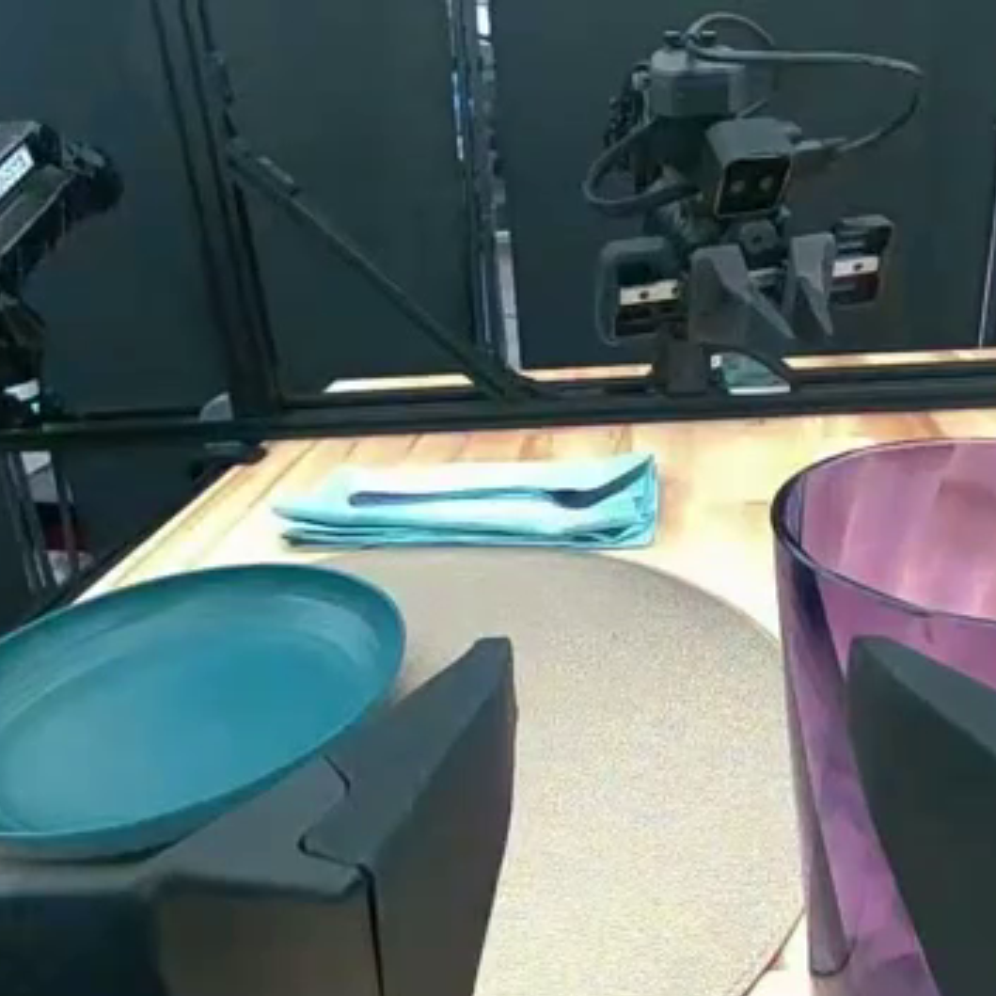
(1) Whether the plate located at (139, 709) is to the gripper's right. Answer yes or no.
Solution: no
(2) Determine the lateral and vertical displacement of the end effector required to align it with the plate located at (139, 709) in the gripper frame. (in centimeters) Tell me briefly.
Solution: Shift 21.2 cm left and 16.7 cm down.
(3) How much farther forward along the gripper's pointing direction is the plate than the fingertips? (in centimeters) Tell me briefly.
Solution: 25.1 cm from the fingertips.
